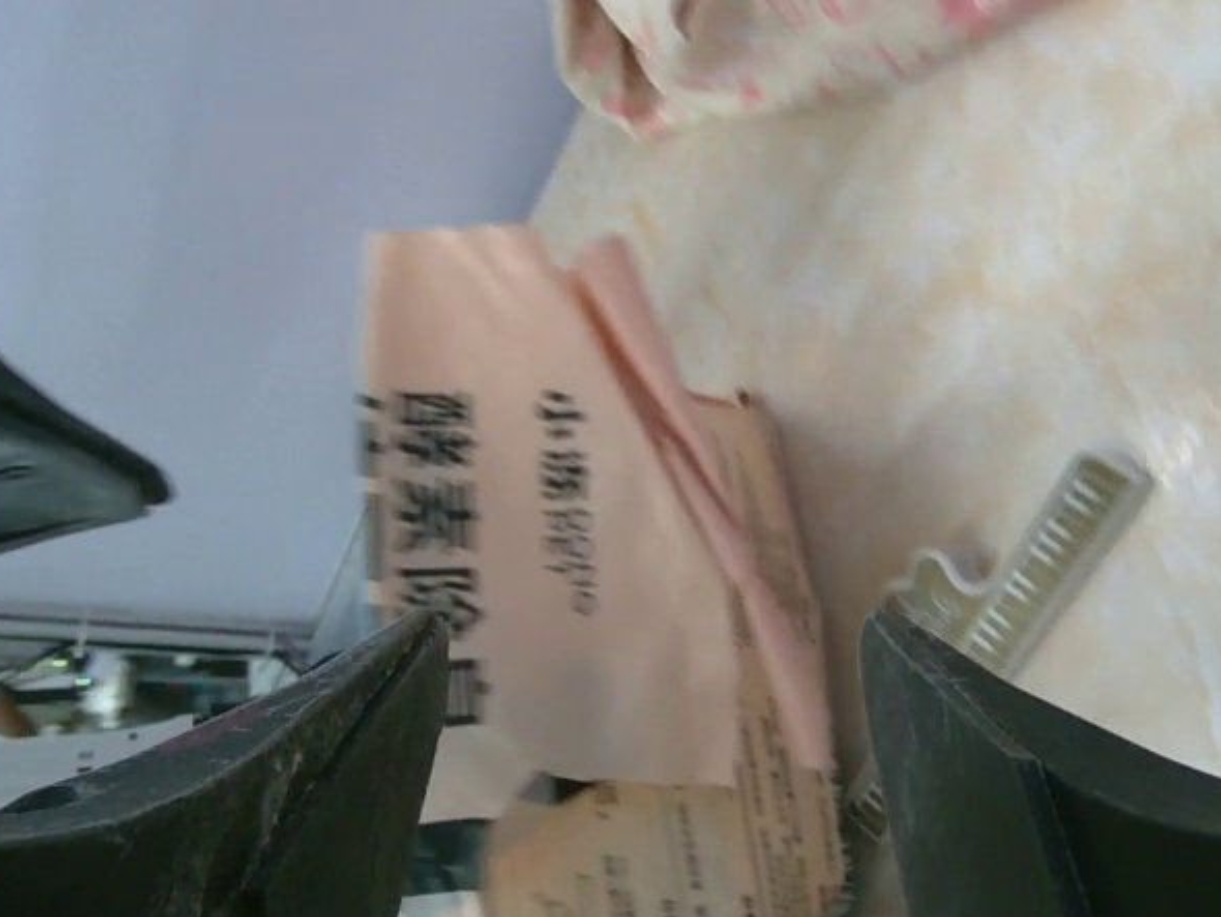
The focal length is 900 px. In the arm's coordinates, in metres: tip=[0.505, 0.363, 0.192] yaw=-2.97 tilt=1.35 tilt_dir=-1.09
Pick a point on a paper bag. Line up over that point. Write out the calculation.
Paper bag: at (551, 516)
Where the gripper would land: (1142, 695)
Error right in the picture: about -0.108 m
Error up in the picture: about 0.053 m
Picture right, in the arm's axes = (cos(yaw), sin(yaw)) = (cos(-2.97), sin(-2.97)) = (-0.985, -0.171)
Picture up, in the arm's axes = (-sin(yaw), cos(yaw)) = (0.171, -0.985)
Move = error right * picture right + error up * picture up = -0.108 * (-0.985, -0.171) + 0.053 * (0.171, -0.985) = (0.115, -0.034) m
New position = tip + move = (0.505, 0.363) + (0.115, -0.034) = (0.620, 0.329) m
Length of the move = sqrt(0.115^2 + (-0.034)^2) = 0.120 m
Lined up before the move (within 0.02 m)? 0.120 >= 0.02, so no
